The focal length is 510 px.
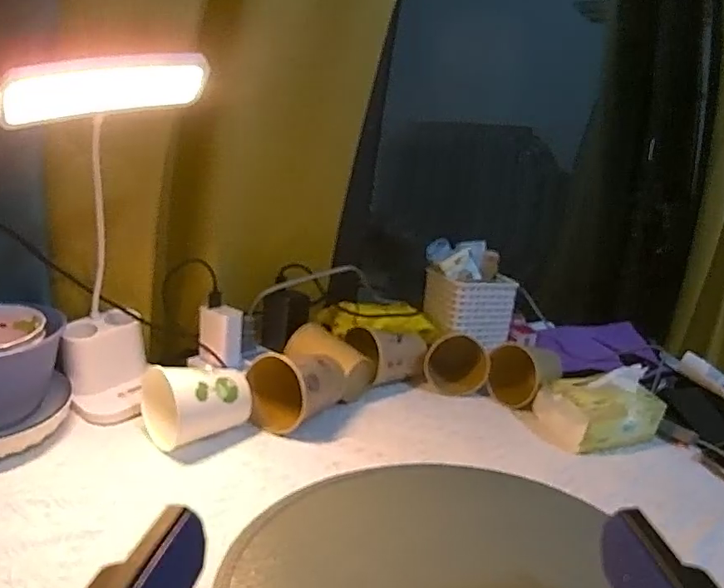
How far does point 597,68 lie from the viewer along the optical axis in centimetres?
102.7

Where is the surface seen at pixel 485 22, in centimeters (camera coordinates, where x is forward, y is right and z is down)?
(76.7, 19.8, -47.3)

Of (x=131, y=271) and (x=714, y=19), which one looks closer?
(x=131, y=271)

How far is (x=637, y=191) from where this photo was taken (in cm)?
109.5

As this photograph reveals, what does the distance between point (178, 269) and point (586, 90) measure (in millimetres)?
966

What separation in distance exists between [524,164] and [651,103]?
458 millimetres

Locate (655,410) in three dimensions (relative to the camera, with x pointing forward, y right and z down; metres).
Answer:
(0.470, 0.314, 0.116)

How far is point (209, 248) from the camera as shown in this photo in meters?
0.53

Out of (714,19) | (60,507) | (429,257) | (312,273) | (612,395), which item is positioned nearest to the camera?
(60,507)

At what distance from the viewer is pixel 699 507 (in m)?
0.36

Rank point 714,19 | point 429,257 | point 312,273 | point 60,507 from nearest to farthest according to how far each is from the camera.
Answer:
point 60,507, point 312,273, point 429,257, point 714,19

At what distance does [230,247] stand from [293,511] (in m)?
0.31

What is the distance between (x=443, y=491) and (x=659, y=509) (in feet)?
0.66

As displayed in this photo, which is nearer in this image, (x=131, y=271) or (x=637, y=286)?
(x=131, y=271)

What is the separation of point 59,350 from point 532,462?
18.51 inches

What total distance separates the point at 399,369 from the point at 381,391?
0.105 feet

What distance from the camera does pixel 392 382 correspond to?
57.5cm

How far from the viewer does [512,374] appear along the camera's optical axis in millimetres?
560

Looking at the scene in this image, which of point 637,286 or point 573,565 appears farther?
point 637,286

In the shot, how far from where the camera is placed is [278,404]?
18.76 inches

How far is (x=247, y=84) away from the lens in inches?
19.20

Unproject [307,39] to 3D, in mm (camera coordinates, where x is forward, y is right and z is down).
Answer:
(495, -61, -274)

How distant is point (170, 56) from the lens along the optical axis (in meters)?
0.32
